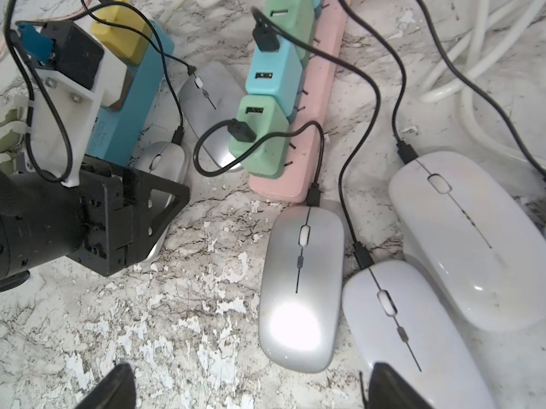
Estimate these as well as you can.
How far ahead along the tool axis is the white mouse at (403, 329) from the TCP (cm)? A rough figure will do. Digits only.
7
What is the remaining forward travel for the fingers to reach the pink power strip (cm)? A rough figure will do. Digits only.
15
Tell me if the white mouse at (403, 329) is further right than the fingers. Reply YES or NO.
YES
Which direction and how far sideways to align the fingertips with the pink power strip (cm)? A rough figure will do. Digits only. Positive means left.
-3
